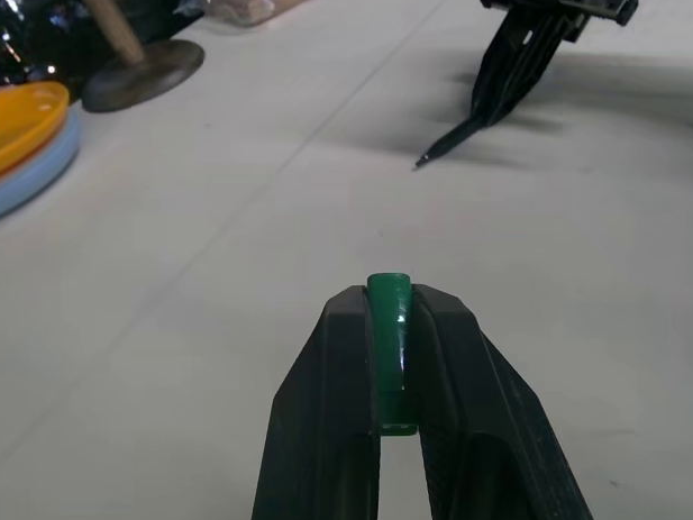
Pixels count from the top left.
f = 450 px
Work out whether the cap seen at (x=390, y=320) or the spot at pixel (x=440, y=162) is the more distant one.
The spot at pixel (x=440, y=162)
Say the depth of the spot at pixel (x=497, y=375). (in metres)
Around 0.067 m
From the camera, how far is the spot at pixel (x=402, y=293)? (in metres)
Around 0.091 m
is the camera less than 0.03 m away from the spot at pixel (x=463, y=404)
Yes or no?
No
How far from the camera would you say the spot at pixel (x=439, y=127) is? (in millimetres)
Around 325 mm
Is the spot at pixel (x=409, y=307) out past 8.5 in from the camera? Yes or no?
No
